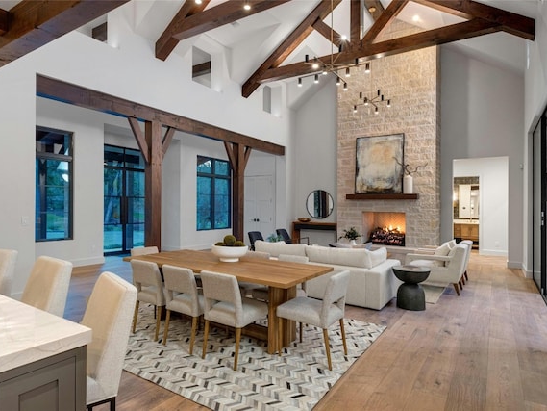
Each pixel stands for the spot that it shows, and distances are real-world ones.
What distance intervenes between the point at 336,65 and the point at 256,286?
3494 millimetres

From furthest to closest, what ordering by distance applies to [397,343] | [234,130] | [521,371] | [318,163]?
1. [318,163]
2. [234,130]
3. [397,343]
4. [521,371]

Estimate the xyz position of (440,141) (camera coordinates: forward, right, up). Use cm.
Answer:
(818, 391, 151)

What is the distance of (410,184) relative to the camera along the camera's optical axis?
7.95m

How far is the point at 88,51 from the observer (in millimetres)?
4910

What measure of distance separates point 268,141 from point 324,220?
2.67 meters

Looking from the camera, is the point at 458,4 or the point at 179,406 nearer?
the point at 179,406

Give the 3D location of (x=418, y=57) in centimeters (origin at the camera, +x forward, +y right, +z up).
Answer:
(791, 328, 335)

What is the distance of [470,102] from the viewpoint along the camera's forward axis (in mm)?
7849

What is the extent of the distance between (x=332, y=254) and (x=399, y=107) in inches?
204

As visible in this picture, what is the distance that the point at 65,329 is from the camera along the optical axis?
1.21 metres

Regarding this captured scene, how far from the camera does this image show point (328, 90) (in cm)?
958

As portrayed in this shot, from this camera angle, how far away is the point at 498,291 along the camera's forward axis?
211 inches

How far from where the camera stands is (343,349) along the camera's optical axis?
3.12 m

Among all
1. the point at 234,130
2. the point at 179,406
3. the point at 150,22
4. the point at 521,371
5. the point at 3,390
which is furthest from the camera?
the point at 234,130

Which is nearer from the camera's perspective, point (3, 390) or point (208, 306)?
point (3, 390)

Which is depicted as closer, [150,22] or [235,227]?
[150,22]

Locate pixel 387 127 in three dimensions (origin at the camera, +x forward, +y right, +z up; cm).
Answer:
(835, 274, 187)

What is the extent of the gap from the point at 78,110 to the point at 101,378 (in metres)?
6.70

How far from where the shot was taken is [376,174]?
27.7ft

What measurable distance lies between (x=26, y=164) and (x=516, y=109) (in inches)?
352

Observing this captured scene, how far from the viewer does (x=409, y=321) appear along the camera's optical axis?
3.92 m

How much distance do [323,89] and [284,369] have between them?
8.34 metres
